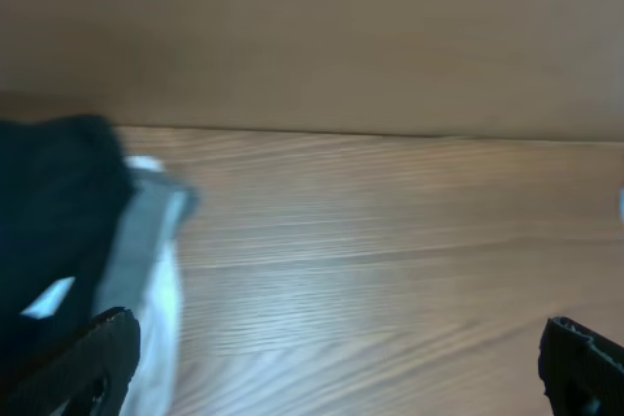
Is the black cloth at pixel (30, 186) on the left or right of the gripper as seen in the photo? Left.
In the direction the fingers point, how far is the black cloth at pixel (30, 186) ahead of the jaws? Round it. 0.18m.
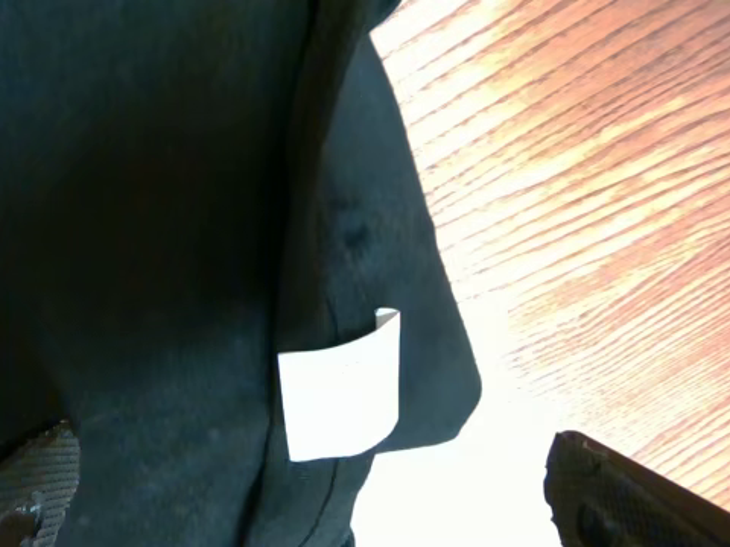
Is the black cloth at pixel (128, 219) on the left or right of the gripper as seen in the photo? Left.
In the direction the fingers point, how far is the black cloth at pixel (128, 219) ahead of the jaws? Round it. 0.08m.
